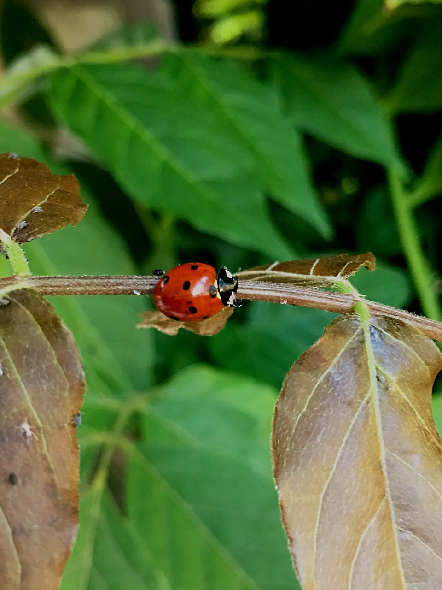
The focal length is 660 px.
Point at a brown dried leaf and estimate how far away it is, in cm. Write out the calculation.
Pixel: (311, 269)
Edges: (239, 278), (375, 261)
Span in pixels = √((375 − 239)² + (278 − 261)²) = 137 px
Actual span ≈ 1.1 cm
Depth = focal length × actual span / span in pixels = 660 × 1.1 / 137 = 5.3 cm
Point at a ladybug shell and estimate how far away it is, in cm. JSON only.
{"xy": [189, 292], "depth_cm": 5.4}
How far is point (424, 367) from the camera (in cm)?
4.8
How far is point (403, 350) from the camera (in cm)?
4.8
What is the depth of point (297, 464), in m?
0.045
